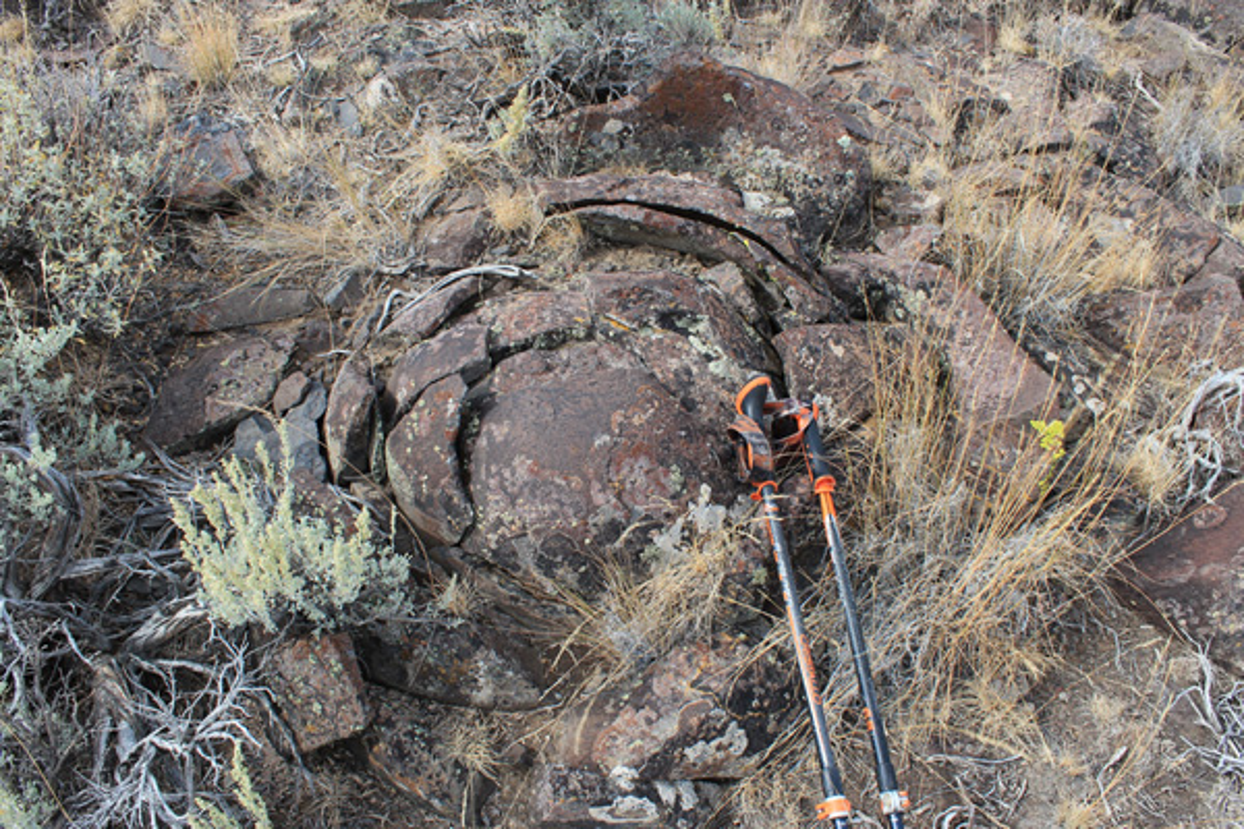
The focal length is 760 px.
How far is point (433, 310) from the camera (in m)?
3.04
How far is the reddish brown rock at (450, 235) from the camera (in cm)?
340.3
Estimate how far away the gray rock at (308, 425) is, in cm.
282.8
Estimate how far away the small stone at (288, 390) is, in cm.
296.7
